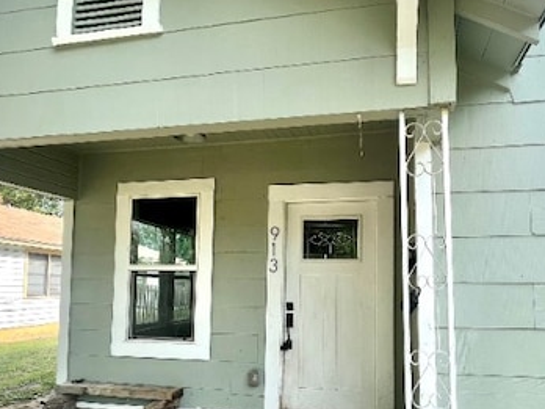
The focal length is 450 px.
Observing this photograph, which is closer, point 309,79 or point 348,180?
point 309,79

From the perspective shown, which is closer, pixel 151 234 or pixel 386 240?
pixel 386 240

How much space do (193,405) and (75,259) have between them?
6.03 feet

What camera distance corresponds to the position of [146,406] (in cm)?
380

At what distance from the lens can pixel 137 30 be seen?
264 centimetres

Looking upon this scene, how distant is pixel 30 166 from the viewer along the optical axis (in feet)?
13.6

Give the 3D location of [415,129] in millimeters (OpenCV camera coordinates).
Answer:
(718, -364, 2232)

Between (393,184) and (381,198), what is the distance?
0.15 m

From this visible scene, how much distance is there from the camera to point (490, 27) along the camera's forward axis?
2183 millimetres

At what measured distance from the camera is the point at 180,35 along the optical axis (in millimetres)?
2581

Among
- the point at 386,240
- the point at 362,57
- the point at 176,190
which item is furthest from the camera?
the point at 176,190

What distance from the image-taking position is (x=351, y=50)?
88.1 inches

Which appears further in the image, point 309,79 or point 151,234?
point 151,234

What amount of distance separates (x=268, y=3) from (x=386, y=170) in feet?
5.91

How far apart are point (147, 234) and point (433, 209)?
3.02 meters

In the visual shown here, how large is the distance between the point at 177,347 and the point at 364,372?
1.70 m

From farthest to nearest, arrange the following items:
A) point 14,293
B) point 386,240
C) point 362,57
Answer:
1. point 14,293
2. point 386,240
3. point 362,57

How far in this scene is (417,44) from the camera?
7.02 feet

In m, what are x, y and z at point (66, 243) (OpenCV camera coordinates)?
(-2.00, 0.42, 4.61)

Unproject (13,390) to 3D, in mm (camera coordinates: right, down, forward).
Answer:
(-3232, 2366, 5704)

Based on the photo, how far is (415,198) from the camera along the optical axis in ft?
7.40

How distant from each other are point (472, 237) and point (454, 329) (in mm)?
503

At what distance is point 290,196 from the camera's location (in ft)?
13.1
